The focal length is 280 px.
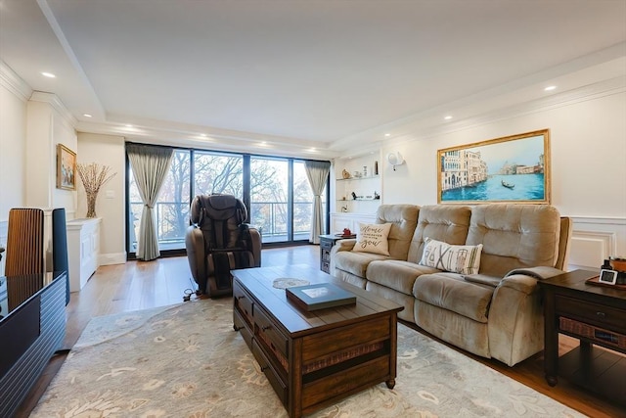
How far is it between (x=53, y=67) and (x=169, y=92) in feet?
3.51

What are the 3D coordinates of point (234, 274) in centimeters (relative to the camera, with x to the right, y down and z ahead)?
(-63, 53, 227)

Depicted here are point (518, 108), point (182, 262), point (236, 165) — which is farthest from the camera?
point (236, 165)

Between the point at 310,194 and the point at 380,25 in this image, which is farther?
the point at 310,194

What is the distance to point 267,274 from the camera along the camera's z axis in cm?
221

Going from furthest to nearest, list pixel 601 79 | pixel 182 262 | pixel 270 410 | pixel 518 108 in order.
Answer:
pixel 182 262 > pixel 518 108 > pixel 601 79 > pixel 270 410

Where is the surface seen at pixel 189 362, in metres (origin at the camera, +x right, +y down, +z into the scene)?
(-0.82, 1.01, 1.85)

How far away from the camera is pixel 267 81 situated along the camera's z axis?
312cm

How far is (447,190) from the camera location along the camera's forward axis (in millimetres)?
4273

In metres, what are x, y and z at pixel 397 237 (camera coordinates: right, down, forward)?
(0.97, 0.33, 3.22)

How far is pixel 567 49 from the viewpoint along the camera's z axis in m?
2.44

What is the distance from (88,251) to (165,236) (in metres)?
1.68

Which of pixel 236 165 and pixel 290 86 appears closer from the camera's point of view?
pixel 290 86

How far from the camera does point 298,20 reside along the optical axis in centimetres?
208

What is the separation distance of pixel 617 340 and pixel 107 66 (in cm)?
431

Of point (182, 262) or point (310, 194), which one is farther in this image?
point (310, 194)

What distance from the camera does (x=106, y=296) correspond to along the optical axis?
124 inches

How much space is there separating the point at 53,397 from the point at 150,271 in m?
2.92

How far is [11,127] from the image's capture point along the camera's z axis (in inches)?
111

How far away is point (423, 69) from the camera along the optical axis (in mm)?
2824

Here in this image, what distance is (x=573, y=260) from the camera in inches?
119

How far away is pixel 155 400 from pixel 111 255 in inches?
162

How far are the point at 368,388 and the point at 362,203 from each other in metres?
4.95
